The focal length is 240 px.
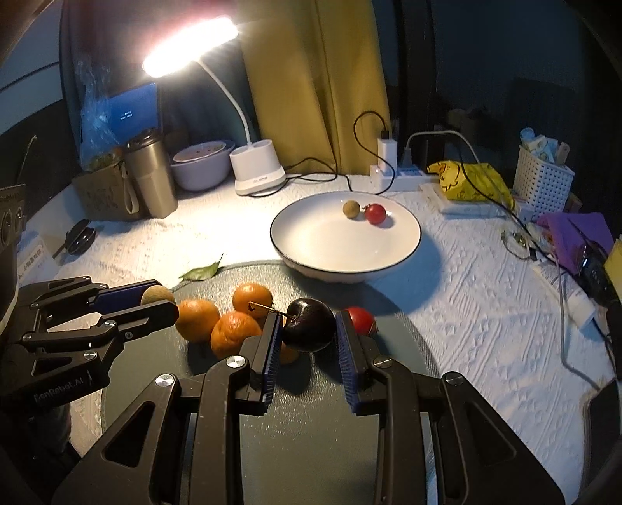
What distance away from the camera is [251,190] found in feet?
1.410

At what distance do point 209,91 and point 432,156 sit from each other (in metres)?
0.499

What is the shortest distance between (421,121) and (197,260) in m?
0.485

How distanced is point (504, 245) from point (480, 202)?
0.088 metres

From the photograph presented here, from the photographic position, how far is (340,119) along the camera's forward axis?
39.3 cm

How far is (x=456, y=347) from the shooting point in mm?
171

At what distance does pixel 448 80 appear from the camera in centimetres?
33.2

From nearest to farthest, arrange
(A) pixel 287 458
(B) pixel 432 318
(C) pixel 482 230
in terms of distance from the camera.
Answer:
(A) pixel 287 458 → (B) pixel 432 318 → (C) pixel 482 230

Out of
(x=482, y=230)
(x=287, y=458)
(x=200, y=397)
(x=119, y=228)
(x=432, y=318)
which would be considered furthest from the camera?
(x=119, y=228)

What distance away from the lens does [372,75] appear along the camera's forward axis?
30.2 centimetres

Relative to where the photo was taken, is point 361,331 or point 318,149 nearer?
point 361,331

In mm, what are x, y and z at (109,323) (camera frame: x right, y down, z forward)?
(-107, 37, 92)

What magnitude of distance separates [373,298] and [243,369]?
6.83 inches

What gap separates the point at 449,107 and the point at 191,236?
0.558m

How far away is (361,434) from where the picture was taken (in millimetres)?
129

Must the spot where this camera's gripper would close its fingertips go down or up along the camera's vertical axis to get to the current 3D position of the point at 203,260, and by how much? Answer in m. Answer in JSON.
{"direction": "up", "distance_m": 0.028}

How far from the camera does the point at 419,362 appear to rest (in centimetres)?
16.5

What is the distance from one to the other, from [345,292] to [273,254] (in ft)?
0.348

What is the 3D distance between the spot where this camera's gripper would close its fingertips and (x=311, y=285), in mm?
117

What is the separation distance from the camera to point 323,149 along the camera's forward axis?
17.78 inches

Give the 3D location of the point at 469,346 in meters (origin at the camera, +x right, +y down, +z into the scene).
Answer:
(0.144, 0.083, 0.167)

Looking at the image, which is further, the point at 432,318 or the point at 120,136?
the point at 120,136

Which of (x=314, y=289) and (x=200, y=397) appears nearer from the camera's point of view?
(x=200, y=397)

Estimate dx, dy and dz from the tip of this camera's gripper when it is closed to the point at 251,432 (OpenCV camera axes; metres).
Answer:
(-0.042, 0.094, 0.006)

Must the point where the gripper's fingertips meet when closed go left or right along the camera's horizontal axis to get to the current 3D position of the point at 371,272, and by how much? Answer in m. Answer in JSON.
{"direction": "right", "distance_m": 0.055}

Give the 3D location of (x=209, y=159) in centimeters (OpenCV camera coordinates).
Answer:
(-18.9, -18.2, 40.8)

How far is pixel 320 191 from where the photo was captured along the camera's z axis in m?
0.419
